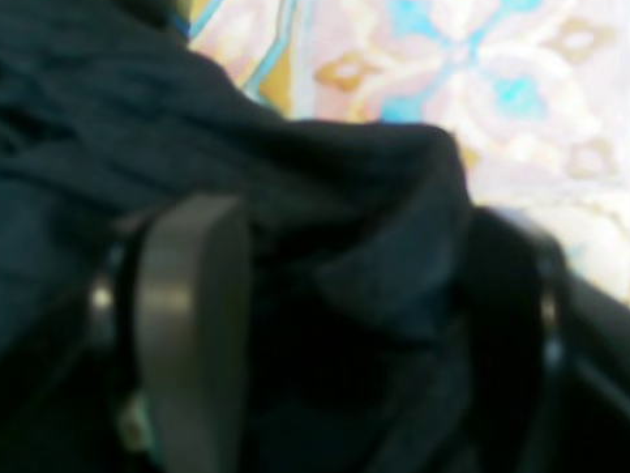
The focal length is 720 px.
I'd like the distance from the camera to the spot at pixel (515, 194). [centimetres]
18.6 cm
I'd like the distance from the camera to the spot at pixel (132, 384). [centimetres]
8.6 cm
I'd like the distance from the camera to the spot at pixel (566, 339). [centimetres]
8.1 cm
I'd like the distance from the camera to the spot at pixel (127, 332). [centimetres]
8.5 cm
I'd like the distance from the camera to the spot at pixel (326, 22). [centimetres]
22.3 cm
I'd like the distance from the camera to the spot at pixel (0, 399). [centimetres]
7.4 cm
